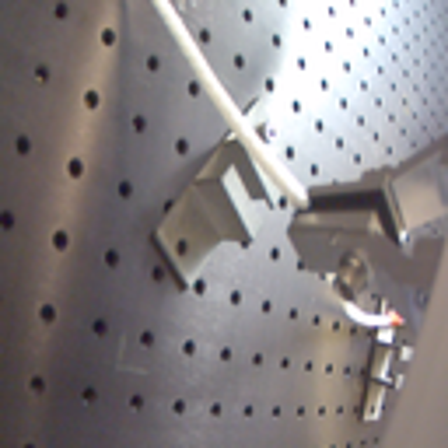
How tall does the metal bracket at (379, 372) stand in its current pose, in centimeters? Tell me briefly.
The metal bracket at (379, 372) rises 2.7 cm from the tabletop.
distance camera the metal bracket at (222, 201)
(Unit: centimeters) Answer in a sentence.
The estimated depth of the metal bracket at (222, 201) from the camera is 17.3 cm.
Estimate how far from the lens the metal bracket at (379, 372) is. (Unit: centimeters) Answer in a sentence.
Seen from the camera, the metal bracket at (379, 372) lies at a depth of 30.0 cm.
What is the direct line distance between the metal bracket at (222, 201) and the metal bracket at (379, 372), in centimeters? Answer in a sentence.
In the real scene, the metal bracket at (222, 201) and the metal bracket at (379, 372) are separated by 21.6 cm, point to point.
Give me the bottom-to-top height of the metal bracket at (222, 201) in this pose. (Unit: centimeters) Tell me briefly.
The metal bracket at (222, 201) stands 2.9 cm high.
